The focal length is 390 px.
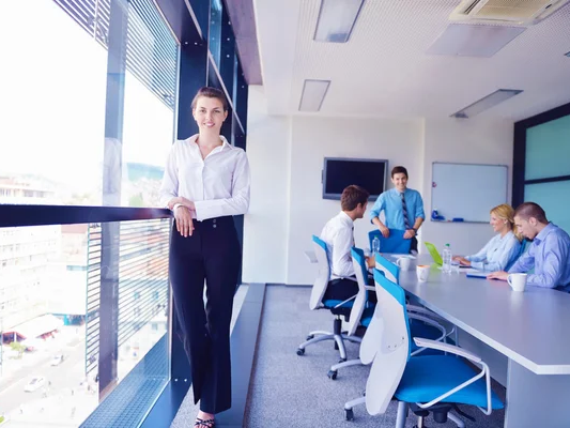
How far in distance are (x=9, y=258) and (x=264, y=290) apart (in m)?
4.91

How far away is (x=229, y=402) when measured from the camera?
1955 mm

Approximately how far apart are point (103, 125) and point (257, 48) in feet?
12.7

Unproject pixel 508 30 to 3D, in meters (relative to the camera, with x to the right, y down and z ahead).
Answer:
(1.87, -1.53, 3.26)

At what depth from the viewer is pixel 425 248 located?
6197mm

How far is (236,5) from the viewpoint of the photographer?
13.2ft

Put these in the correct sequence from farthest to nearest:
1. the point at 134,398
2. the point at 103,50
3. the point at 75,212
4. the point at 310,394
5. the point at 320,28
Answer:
the point at 320,28 → the point at 310,394 → the point at 134,398 → the point at 103,50 → the point at 75,212

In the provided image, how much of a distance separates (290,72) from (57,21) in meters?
3.39

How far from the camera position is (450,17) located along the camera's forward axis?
3103mm

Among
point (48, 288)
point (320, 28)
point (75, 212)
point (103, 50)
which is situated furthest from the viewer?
point (320, 28)

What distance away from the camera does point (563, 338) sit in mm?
1475

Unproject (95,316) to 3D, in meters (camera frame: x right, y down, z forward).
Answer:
(-0.79, 0.42, 1.64)

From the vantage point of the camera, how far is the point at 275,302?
5306 millimetres

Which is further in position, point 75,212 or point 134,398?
point 134,398

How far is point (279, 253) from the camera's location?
6.40 m

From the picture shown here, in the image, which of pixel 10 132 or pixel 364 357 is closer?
pixel 10 132

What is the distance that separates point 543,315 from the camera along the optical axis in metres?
1.83

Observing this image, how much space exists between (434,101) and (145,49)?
14.2ft

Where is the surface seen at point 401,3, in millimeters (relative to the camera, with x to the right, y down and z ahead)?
(882, -1589, 2962)

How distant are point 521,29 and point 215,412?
3647 millimetres

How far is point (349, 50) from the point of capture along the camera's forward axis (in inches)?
151

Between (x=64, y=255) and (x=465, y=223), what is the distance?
239 inches

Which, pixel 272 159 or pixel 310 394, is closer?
pixel 310 394
